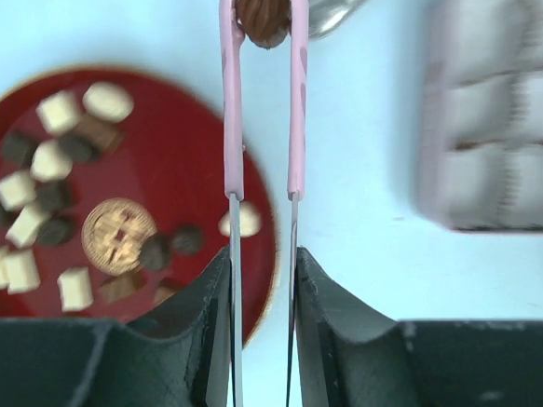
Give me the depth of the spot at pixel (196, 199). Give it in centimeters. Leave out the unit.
32.6

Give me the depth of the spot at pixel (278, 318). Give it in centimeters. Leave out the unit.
34.2

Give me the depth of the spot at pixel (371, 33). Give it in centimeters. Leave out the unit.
29.8

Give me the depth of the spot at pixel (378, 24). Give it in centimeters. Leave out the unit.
29.7

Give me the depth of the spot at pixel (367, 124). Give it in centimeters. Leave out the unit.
31.0

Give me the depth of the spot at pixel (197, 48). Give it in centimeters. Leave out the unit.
31.0

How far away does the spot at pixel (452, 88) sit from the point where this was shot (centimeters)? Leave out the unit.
28.5

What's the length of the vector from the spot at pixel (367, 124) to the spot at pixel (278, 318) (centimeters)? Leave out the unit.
19.3

